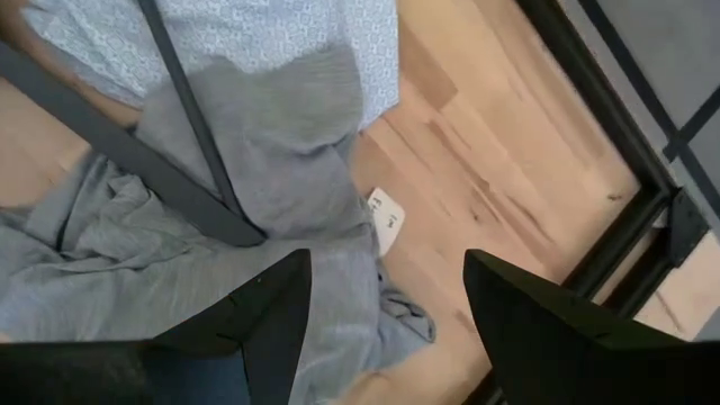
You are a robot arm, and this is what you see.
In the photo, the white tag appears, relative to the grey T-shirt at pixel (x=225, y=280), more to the right.
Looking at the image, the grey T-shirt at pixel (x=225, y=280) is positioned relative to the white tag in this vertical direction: down.
